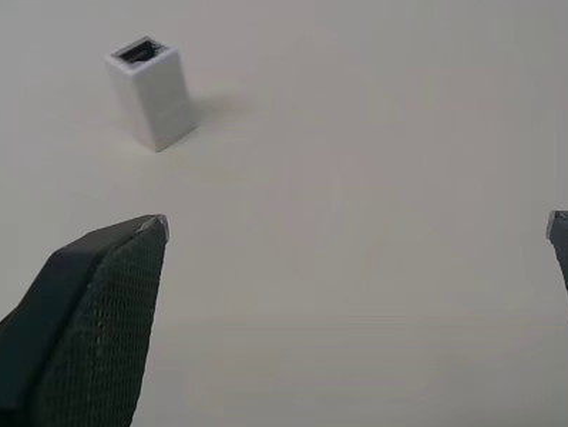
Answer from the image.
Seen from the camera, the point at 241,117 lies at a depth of 0.209m.
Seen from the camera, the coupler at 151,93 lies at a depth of 0.189m.
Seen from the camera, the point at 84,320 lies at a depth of 0.069m.
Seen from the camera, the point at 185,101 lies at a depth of 0.201m.
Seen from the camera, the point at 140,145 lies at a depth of 0.203m.
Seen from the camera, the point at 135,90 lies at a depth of 0.185m.
